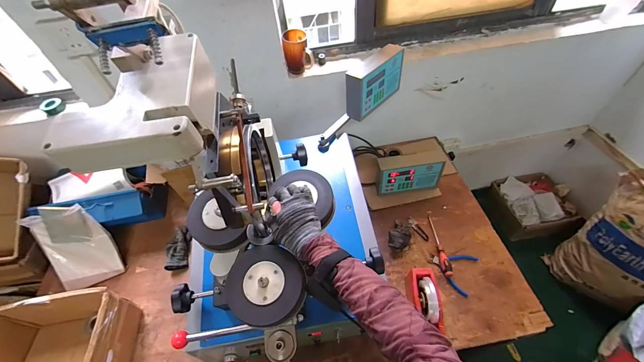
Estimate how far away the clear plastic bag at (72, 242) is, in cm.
91.2
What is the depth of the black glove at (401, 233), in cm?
93.4
